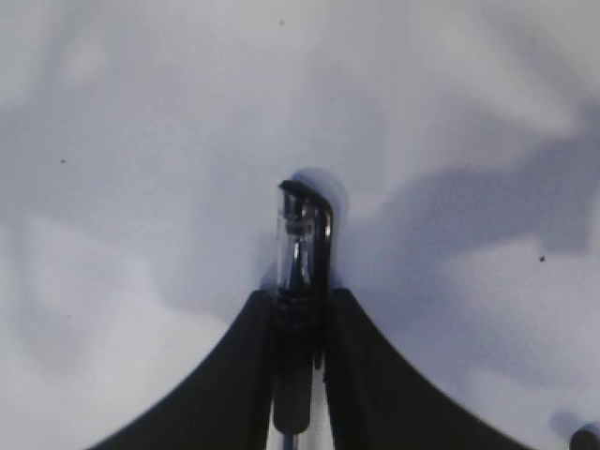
Question: How far does the point at 355,368 lie from the point of view of this shot (cm)?
Answer: Around 8.0 cm

Question: Can you tell how far the point at 495,232 is from the camera (cm)?
Answer: Around 11.1 cm

Question: How long would a straight line from the point at 355,368 to the point at 308,378 be (cm)?
Answer: Around 4.3 cm

